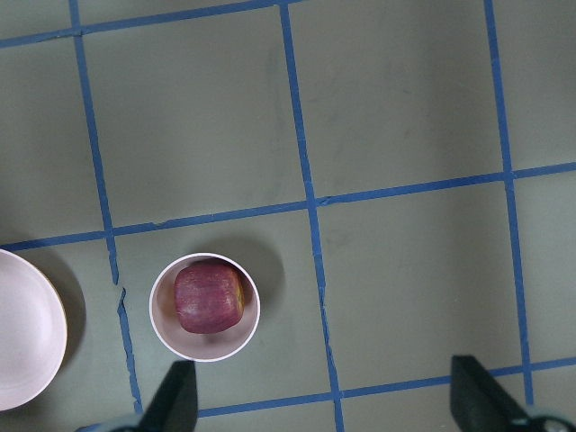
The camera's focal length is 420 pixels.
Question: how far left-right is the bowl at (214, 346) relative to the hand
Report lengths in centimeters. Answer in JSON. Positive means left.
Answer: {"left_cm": 10.2}

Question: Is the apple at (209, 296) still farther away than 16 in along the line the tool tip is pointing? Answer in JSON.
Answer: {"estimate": false}

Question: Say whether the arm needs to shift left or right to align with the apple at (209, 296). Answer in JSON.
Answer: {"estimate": "left"}

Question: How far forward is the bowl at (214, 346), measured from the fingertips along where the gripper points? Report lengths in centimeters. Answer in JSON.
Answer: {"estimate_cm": 31.4}

